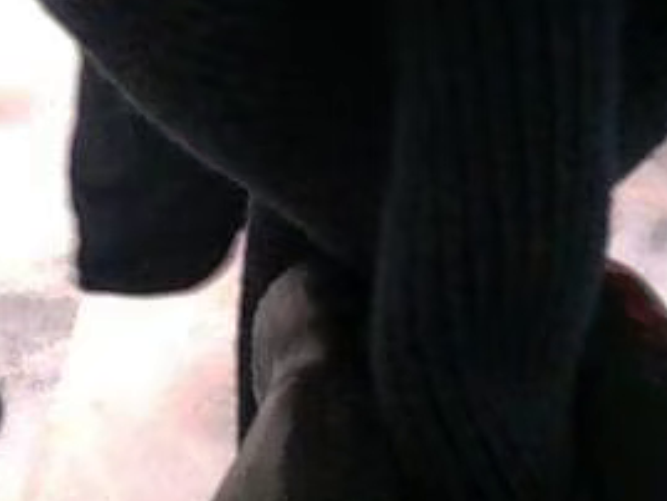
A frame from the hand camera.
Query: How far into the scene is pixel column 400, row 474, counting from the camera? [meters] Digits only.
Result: 0.061
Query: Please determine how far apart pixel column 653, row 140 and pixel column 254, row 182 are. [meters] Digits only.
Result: 0.027
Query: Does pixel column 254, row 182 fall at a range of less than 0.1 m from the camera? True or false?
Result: True.
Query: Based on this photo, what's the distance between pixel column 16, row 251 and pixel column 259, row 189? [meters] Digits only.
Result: 0.715
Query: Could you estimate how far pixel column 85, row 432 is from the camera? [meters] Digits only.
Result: 0.702
